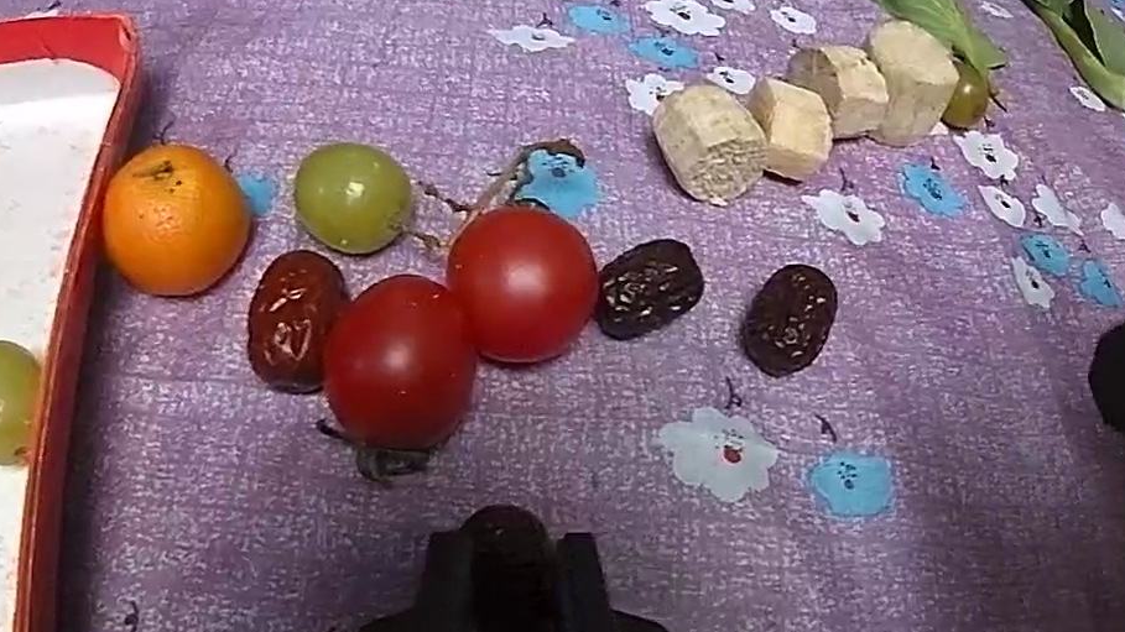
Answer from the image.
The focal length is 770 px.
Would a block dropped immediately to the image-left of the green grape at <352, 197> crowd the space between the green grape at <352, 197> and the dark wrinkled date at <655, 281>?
No.
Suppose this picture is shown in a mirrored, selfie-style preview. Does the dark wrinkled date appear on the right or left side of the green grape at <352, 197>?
Left.
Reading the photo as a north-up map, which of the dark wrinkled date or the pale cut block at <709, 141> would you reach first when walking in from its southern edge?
The dark wrinkled date.
